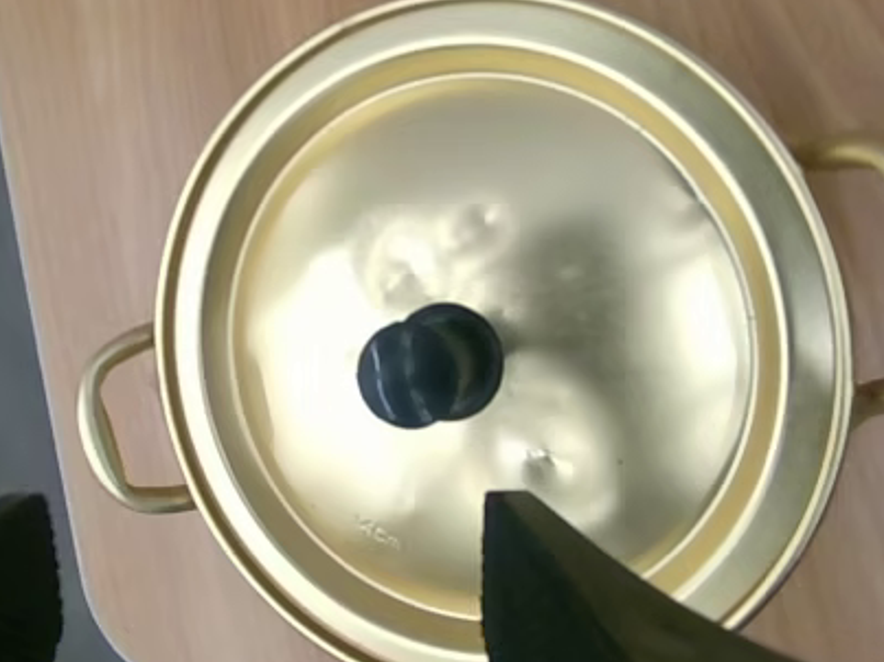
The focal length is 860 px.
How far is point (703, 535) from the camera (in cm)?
18.3
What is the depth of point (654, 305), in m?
0.188
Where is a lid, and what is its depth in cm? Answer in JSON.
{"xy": [499, 334], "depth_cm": 20.1}
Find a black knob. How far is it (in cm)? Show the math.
Location: (431, 371)
Opposite edges: (359, 380), (500, 351)
Apparent size = √((500 - 359)² + (380 - 351)²) = 144 px
Real size ≈ 3.2 cm
Distance = focal length · real size / apparent size = 860 · 3.2 / 144 = 19.1 cm
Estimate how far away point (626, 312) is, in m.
0.191
